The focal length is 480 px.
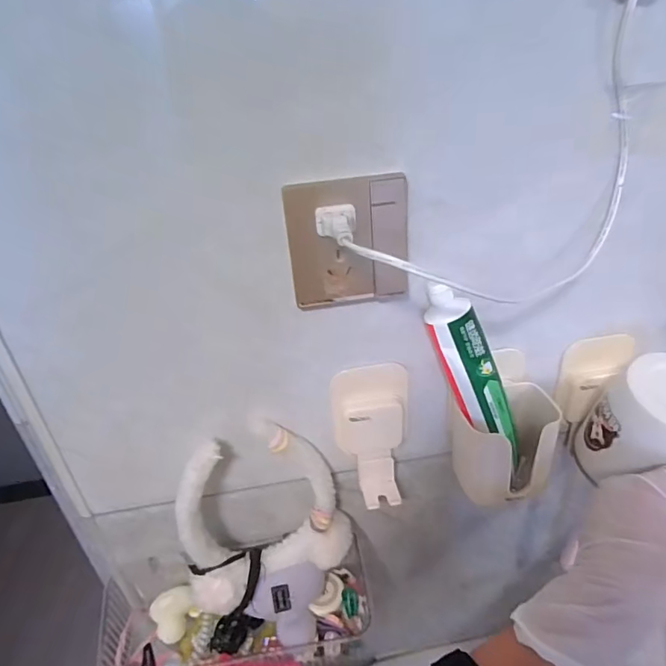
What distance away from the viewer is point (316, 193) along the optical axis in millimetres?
328

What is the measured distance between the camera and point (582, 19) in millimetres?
305

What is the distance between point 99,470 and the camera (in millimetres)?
416

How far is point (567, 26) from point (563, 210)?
0.394 feet

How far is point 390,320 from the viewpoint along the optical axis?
0.387m

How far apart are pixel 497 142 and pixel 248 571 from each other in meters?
0.412

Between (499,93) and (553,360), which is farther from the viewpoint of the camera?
(553,360)

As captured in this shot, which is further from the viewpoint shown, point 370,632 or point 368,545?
point 370,632

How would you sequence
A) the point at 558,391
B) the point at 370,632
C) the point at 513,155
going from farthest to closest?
the point at 370,632 → the point at 558,391 → the point at 513,155

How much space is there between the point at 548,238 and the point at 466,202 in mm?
72

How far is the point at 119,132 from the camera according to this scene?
32.6cm

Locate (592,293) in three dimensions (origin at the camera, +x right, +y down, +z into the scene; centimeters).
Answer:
(22.1, -3.4, 41.2)

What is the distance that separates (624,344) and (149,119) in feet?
1.407

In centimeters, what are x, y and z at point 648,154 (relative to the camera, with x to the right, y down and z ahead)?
(23.8, -13.5, 36.5)

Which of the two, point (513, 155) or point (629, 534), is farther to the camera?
point (513, 155)

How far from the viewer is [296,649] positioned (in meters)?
0.432

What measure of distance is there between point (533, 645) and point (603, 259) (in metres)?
0.291

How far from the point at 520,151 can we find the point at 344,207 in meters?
0.137

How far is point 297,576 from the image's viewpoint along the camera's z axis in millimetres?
450

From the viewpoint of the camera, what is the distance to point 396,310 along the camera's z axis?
15.12 inches

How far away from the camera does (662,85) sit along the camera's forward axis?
1.112ft

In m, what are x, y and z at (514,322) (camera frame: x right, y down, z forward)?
(0.155, -0.009, 0.412)

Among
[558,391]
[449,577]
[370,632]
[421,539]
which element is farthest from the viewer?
[370,632]
